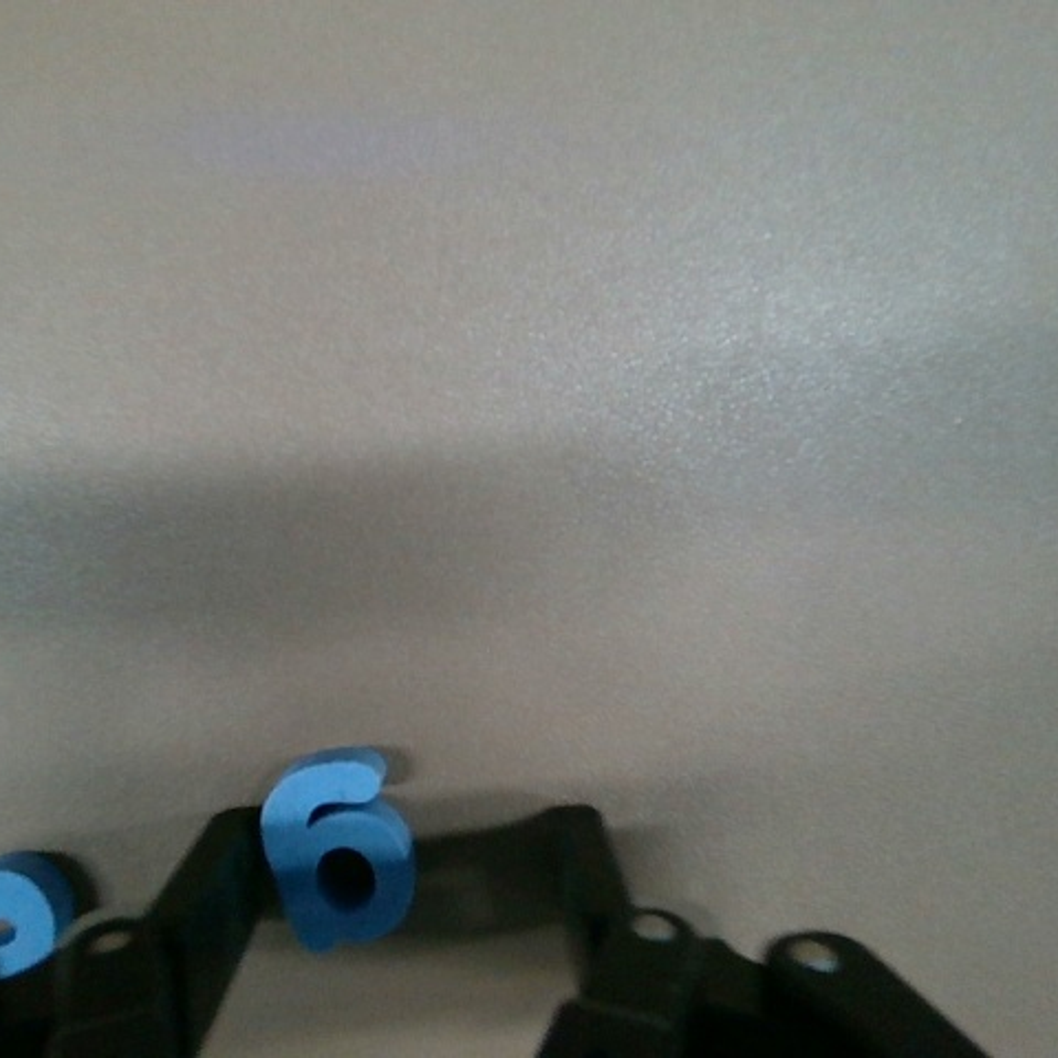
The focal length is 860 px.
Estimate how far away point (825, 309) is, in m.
0.144
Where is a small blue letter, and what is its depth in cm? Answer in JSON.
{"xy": [338, 847], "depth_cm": 15.0}
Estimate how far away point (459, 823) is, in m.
0.152
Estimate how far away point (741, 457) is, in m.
0.146
